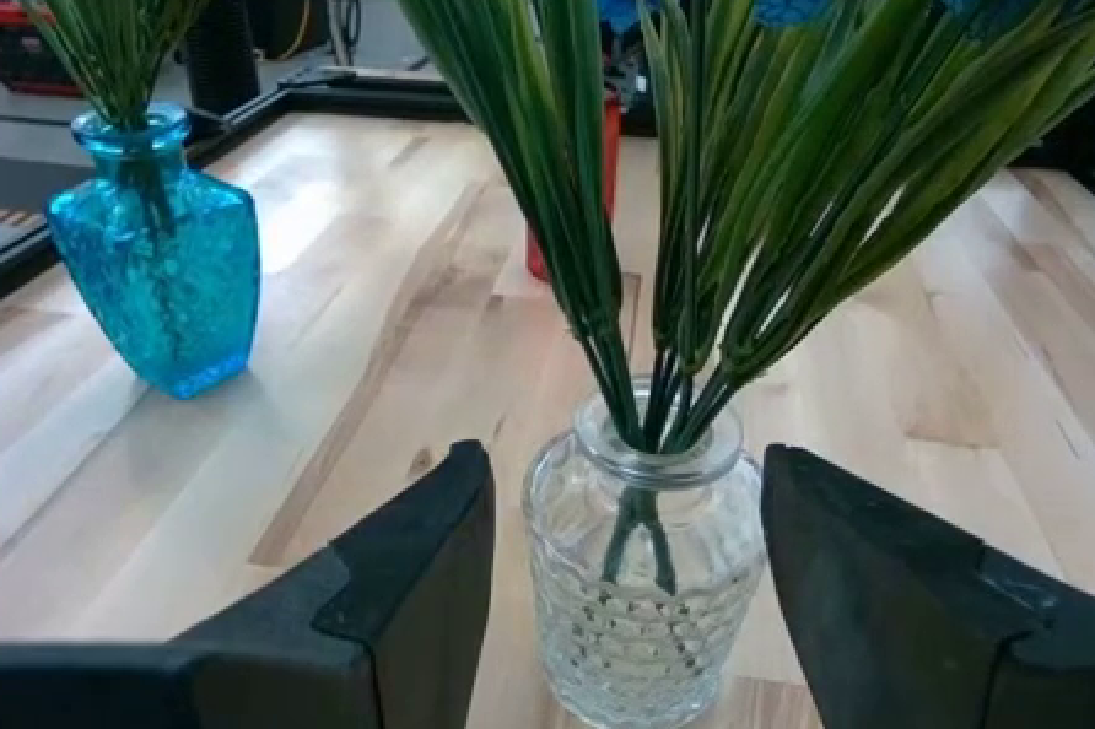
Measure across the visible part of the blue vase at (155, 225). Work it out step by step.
Physical size ≈ 12.6 cm
Edge pixels: (102, 119), (230, 374)
Apparent size = √((230 − 102)² + (374 − 119)²) = 285 px
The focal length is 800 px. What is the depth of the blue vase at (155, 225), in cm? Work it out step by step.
Distance = focal length × physical size ÷ apparent size = 800 × 12.6 ÷ 285 = 35.4 cm
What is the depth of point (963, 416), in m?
0.39
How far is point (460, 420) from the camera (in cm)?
37.2
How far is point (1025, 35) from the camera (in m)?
0.10
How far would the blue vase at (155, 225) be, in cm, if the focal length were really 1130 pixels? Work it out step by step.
Distance = focal length × physical size ÷ apparent size = 1130 × 12.6 ÷ 285 = 50.0 cm
